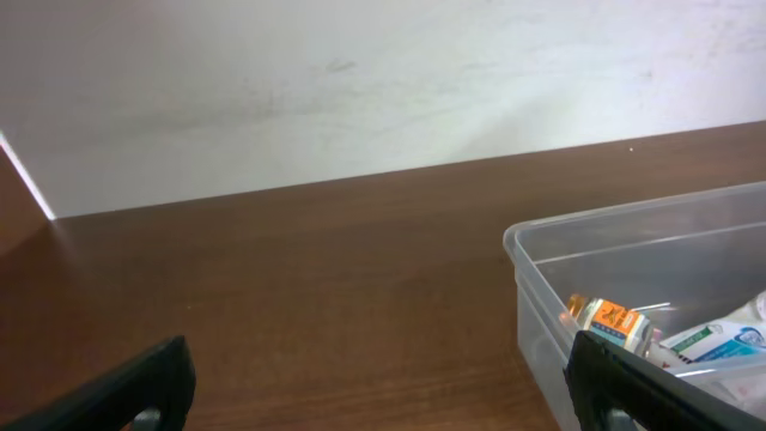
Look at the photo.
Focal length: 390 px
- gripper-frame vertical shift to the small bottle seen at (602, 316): 101 millimeters down
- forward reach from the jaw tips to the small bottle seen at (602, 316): 131 millimeters
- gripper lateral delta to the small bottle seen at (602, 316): 146 millimeters right
